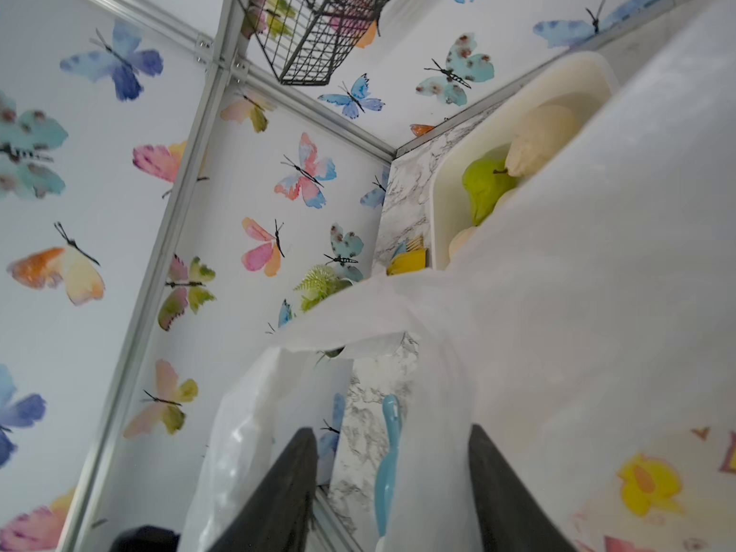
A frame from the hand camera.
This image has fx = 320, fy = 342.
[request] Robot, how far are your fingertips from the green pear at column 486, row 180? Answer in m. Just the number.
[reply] 0.386
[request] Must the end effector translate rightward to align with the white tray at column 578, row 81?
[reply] yes
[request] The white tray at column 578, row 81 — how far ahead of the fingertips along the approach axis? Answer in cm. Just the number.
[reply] 34.0
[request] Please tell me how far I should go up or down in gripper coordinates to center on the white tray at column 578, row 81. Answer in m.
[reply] up: 0.100
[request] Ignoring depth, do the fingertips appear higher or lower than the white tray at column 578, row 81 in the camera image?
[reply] lower
